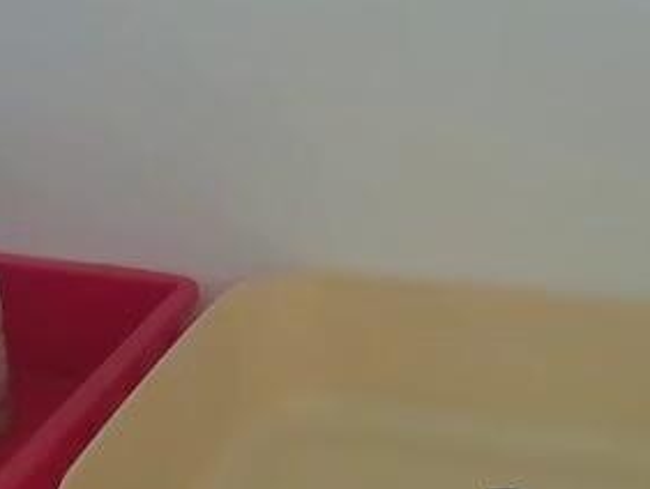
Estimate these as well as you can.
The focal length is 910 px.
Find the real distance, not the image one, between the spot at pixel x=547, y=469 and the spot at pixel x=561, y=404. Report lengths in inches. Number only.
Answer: 1.4
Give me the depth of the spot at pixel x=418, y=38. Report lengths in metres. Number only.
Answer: 0.418
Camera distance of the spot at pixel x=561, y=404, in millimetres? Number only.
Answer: 447
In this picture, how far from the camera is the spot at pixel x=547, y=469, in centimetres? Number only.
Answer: 42.8
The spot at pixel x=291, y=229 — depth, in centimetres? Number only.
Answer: 46.1
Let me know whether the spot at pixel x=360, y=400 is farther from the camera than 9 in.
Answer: yes
